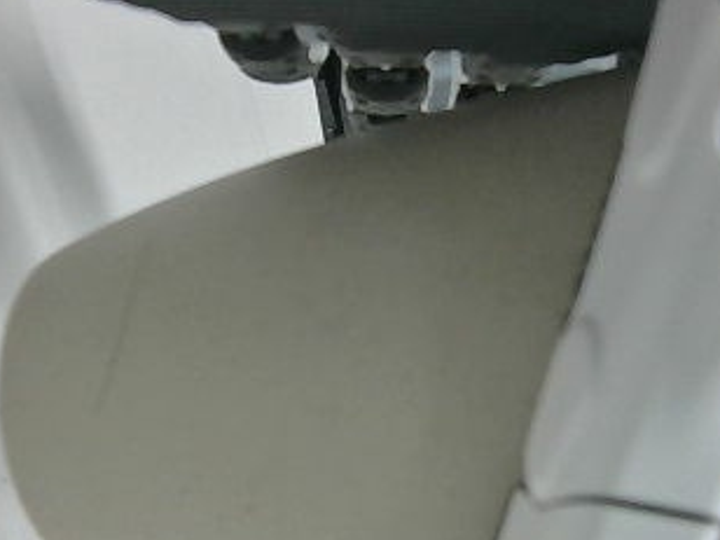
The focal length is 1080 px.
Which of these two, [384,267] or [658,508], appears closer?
[658,508]

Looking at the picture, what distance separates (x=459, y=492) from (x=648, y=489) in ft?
0.10

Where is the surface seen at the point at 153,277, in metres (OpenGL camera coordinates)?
(-0.026, -0.001, -0.134)

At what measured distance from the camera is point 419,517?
0.12m

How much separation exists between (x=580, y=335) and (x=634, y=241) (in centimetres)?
1.0

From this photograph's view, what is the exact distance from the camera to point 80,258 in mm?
146

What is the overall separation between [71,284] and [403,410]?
2.07 inches

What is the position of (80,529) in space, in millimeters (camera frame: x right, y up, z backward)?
(-36, -33, -139)

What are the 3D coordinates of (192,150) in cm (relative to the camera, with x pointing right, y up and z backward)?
(-5.9, 4.2, -38.8)

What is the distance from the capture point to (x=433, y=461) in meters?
0.11

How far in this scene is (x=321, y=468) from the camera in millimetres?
119

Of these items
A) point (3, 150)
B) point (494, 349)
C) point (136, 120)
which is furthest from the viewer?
point (136, 120)

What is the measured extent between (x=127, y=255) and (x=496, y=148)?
0.164 feet

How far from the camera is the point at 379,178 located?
0.411 ft

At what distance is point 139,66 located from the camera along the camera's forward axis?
13.75 inches

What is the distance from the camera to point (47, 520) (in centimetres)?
14.2

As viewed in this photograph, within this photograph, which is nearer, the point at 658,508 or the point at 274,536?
the point at 658,508

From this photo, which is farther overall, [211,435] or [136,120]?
[136,120]

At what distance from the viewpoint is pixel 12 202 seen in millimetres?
260

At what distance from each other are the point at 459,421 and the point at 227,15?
0.05 meters

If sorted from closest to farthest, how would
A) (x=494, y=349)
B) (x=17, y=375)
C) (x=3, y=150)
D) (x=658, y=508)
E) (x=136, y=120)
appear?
(x=658, y=508), (x=494, y=349), (x=17, y=375), (x=3, y=150), (x=136, y=120)

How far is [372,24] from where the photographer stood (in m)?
0.10

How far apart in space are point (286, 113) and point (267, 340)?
0.41m
